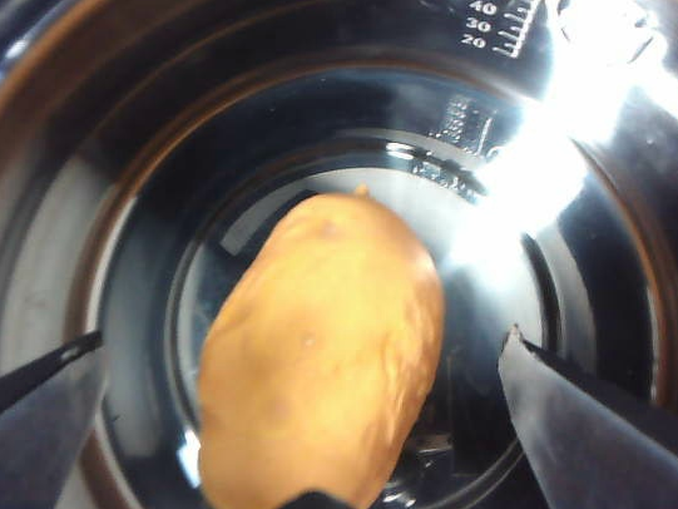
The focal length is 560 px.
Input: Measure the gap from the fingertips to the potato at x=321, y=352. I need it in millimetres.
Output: About 4 mm.
